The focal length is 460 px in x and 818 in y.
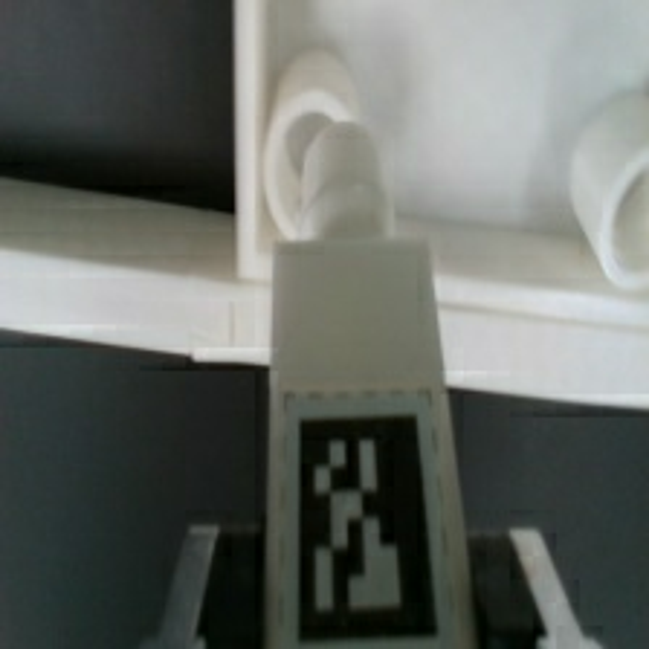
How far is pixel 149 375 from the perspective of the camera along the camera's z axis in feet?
0.71

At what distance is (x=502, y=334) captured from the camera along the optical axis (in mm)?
172

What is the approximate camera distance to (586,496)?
241mm

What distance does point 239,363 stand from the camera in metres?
0.21

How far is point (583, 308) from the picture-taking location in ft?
0.55

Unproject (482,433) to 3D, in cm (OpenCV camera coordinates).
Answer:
(7.6, 3.2, 22.7)

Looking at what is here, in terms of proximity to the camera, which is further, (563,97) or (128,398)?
(128,398)

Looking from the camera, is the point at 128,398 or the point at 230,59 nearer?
the point at 230,59

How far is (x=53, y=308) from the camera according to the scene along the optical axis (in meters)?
0.17

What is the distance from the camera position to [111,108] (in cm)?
17.6

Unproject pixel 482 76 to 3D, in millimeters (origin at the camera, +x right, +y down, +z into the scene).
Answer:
(56, -50, 168)

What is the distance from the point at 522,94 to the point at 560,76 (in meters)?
0.01

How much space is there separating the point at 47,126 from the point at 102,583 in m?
0.16

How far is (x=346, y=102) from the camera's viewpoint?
15.1 centimetres

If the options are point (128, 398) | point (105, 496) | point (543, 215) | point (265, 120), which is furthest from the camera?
point (105, 496)

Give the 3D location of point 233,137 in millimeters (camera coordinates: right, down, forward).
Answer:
(-37, -40, 179)

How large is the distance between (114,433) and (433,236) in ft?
0.54

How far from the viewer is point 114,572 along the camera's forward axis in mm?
266

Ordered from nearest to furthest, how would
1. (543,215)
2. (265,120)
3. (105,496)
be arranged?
(265,120)
(543,215)
(105,496)

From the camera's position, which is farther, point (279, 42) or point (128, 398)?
point (128, 398)

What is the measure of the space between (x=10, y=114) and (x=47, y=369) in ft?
0.23

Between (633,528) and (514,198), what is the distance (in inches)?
5.73

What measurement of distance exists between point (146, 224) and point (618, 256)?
0.576ft
